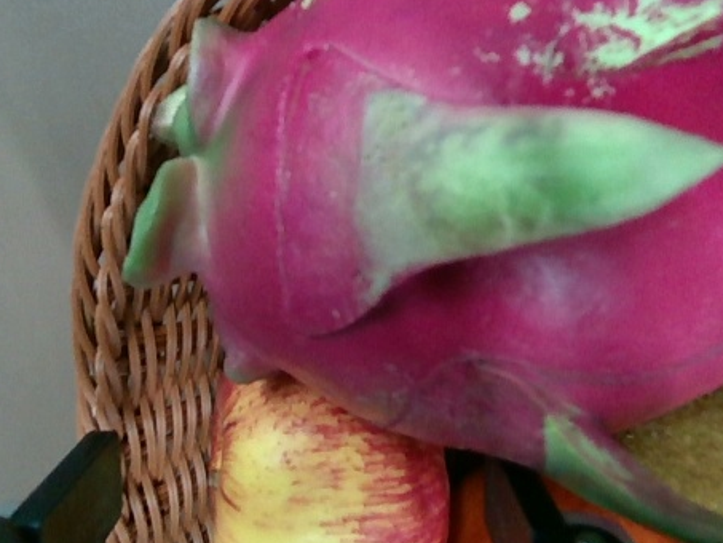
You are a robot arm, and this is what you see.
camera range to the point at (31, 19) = 218mm
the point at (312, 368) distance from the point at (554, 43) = 64mm
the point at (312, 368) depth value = 108mm
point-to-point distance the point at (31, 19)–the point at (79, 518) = 181mm
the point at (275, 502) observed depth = 139mm
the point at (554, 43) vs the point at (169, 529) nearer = The point at (554, 43)
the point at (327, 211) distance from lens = 89mm
